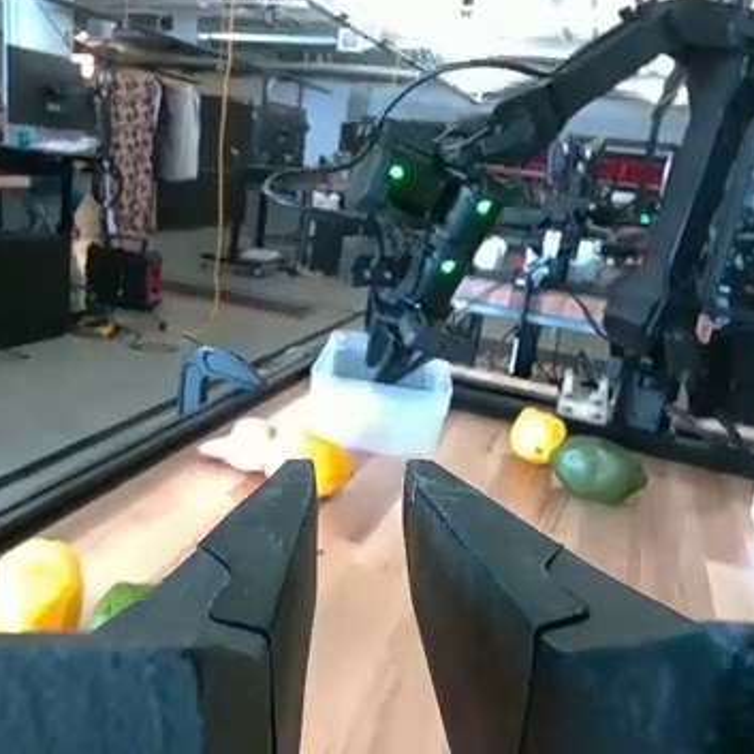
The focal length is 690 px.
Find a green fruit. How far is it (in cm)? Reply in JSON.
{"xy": [601, 473], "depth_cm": 56.3}
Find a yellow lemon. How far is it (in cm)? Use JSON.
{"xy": [35, 586], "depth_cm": 32.4}
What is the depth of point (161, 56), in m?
4.941
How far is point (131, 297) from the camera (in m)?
4.522
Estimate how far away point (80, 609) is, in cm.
34.4
